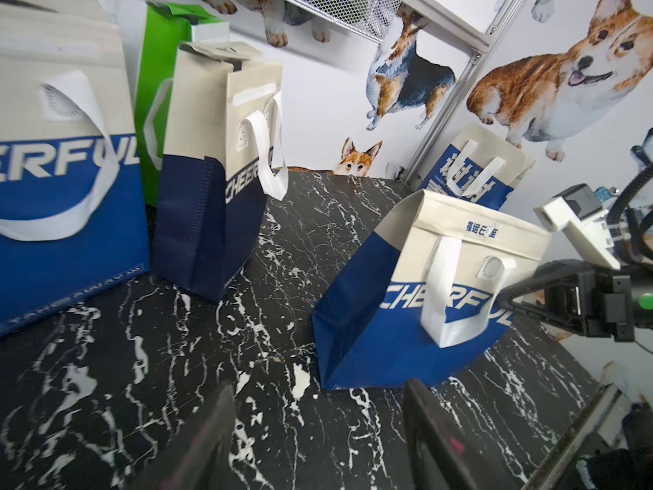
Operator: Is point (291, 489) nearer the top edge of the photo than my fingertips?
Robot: No
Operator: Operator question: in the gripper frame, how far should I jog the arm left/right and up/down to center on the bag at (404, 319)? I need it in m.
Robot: Right: 0.09 meters and down: 0.11 meters
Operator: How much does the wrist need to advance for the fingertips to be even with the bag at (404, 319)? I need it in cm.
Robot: 16 centimeters
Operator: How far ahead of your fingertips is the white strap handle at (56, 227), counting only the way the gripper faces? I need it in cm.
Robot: 16 centimeters
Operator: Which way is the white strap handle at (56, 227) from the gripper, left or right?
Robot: Left
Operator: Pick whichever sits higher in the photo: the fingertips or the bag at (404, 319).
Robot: The bag at (404, 319)
